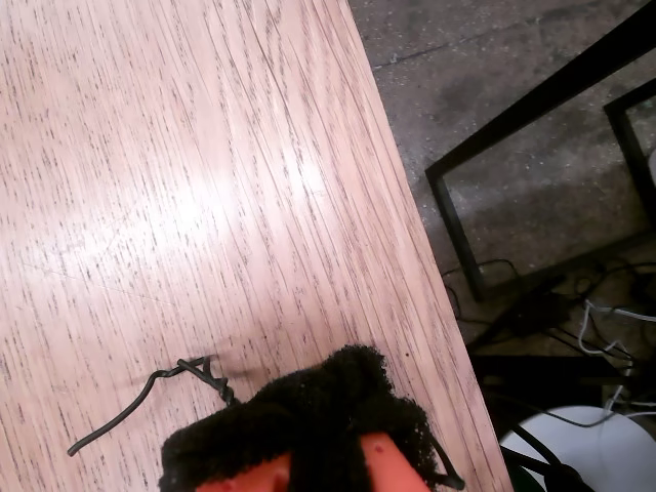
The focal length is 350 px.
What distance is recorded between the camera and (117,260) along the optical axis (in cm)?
9.7

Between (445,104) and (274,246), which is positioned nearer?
(274,246)

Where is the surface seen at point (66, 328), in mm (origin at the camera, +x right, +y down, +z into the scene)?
(-65, 23, 97)

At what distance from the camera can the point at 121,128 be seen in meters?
0.097

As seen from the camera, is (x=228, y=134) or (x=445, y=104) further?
(x=445, y=104)

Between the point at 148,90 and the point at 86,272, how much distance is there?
53mm

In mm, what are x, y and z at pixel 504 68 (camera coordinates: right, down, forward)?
(289, -248, 488)

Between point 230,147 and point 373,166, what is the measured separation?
0.132 ft

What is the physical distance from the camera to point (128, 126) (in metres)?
0.097

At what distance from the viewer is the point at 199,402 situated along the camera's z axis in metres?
0.094

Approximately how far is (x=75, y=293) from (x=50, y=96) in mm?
56

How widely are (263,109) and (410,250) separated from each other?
0.056 meters

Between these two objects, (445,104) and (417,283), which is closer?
(417,283)

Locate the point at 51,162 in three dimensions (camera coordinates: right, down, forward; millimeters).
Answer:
(-69, -23, 97)

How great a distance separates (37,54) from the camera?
0.321 feet

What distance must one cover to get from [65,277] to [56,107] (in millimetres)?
48

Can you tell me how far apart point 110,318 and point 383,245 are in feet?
0.256

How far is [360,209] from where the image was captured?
0.096 metres

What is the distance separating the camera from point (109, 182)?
0.097m

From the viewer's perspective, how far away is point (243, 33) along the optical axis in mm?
97

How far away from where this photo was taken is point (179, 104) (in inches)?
3.81
